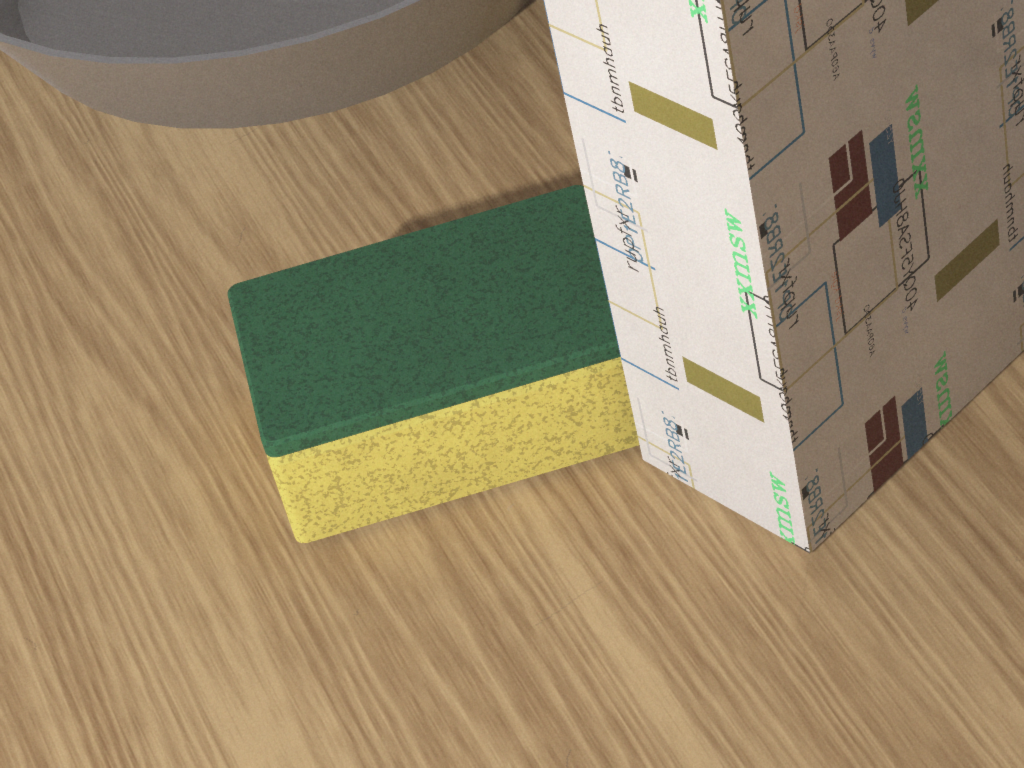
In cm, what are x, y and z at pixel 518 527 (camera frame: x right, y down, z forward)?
(0.2, 3.7, 72.9)

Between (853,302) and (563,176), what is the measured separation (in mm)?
175

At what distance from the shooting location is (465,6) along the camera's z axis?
84.9 centimetres

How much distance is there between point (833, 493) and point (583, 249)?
97mm

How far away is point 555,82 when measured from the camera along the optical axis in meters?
0.860

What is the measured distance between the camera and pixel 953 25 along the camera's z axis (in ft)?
2.143

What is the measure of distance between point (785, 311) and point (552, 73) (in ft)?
0.763

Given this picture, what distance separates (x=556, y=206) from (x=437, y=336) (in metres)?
0.055

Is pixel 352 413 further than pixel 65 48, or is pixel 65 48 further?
pixel 65 48

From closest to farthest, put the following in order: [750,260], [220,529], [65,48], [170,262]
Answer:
[750,260]
[220,529]
[170,262]
[65,48]

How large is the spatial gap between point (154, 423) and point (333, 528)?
76 millimetres

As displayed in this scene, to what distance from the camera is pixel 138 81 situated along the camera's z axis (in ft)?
2.767

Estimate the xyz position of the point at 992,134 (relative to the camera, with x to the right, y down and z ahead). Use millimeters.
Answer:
(117, -61, 685)

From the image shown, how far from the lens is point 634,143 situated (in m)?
0.644

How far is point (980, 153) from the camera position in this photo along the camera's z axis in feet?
2.247

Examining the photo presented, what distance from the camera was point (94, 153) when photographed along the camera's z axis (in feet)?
2.878

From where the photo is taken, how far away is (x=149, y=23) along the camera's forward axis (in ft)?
3.002

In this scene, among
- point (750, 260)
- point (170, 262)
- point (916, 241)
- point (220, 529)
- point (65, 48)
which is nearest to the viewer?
point (750, 260)

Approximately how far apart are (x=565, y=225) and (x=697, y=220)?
0.109m

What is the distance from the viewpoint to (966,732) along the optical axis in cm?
65.6

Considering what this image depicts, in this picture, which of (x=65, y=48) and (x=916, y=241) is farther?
(x=65, y=48)

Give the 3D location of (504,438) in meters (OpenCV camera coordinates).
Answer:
(-0.002, 0.014, 0.727)
